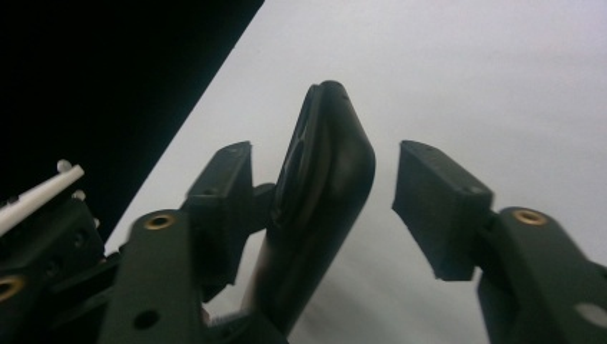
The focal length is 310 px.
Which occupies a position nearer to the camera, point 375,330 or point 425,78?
point 375,330

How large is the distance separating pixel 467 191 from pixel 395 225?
0.497 feet

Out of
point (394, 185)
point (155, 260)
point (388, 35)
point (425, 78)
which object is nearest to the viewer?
point (155, 260)

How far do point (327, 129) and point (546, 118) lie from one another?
0.594 ft

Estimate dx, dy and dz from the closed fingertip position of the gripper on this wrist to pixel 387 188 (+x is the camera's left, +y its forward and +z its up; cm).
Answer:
(-5.6, 12.7, -0.6)

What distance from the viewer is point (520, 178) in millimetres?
190

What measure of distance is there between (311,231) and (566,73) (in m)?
0.222

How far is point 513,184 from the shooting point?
19.1cm

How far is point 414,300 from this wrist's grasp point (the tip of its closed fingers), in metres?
0.126

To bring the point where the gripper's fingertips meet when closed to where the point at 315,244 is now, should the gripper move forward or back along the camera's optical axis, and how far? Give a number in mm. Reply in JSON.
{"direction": "back", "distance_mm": 28}

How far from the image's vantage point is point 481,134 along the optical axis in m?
0.216

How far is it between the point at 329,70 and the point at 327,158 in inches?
11.01

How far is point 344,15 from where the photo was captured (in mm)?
372

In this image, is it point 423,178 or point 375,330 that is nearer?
point 423,178

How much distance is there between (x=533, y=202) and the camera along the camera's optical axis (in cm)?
18.0

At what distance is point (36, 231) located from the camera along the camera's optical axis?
5.56 inches

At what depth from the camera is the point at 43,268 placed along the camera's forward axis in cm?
13.4

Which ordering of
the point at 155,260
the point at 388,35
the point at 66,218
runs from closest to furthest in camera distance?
the point at 155,260 → the point at 66,218 → the point at 388,35

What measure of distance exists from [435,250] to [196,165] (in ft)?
1.211

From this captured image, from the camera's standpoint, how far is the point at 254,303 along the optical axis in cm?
11.3

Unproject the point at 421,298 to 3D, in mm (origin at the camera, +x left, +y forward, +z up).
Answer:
(-73, 192, -79)

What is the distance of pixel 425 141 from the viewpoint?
0.238 meters

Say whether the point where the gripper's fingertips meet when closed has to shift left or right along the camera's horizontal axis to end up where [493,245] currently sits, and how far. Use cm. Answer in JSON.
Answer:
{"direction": "right", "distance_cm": 3.6}

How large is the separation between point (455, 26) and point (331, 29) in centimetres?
15.0

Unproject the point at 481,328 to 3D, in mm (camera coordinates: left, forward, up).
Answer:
(-98, 169, -86)

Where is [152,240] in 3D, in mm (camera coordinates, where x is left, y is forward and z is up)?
(33, 68, -15)
